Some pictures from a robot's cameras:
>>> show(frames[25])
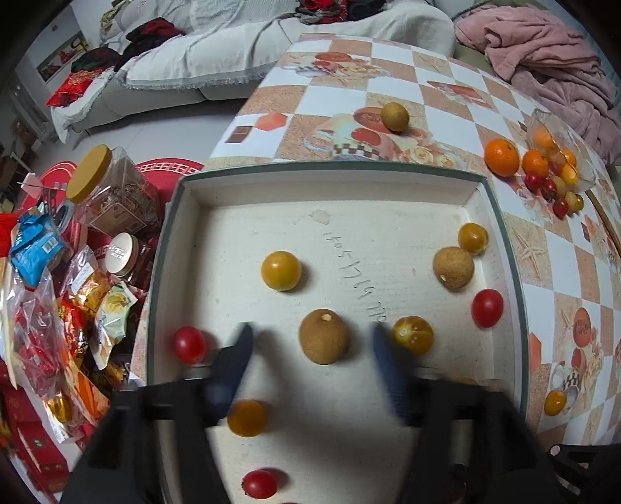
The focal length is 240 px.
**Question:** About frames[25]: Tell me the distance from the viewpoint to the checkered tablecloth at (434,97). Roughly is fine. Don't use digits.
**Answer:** Two hundred twelve millimetres

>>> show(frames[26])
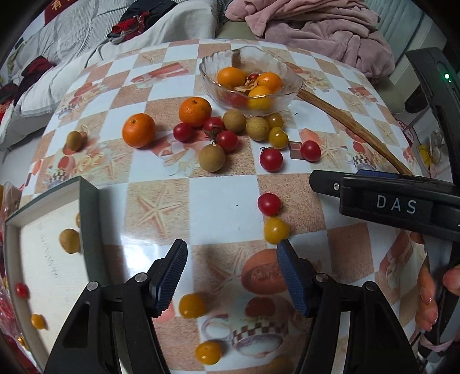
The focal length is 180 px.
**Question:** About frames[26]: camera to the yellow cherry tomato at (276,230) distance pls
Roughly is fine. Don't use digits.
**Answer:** One hundred thirty-nine millimetres

